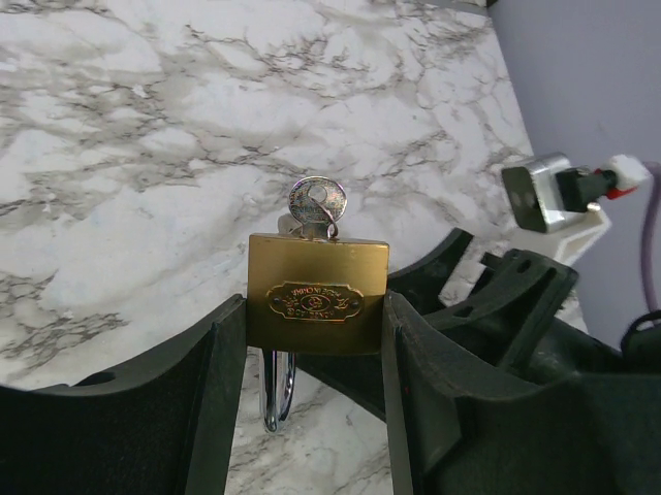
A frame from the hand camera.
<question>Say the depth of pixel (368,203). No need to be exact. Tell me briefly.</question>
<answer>The estimated depth of pixel (368,203) from the camera is 42 cm.</answer>
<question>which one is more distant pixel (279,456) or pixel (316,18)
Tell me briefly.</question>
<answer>Between pixel (316,18) and pixel (279,456), the one that lies farther from the camera is pixel (316,18).</answer>
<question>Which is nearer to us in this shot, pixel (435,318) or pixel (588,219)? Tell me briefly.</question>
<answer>From the camera's viewpoint, the closer of pixel (435,318) and pixel (588,219) is pixel (435,318).</answer>
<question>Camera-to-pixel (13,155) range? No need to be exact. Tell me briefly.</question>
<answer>From the lens, pixel (13,155) is about 28 cm away.</answer>
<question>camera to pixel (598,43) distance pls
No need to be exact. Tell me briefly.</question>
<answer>Relative to the camera, pixel (598,43) sits at a depth of 53 cm.</answer>
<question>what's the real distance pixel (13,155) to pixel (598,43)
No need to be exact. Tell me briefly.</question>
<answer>Pixel (13,155) and pixel (598,43) are 65 cm apart.</answer>
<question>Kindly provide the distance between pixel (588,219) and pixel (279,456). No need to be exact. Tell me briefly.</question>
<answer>The straight-line distance between pixel (588,219) and pixel (279,456) is 28 cm.</answer>
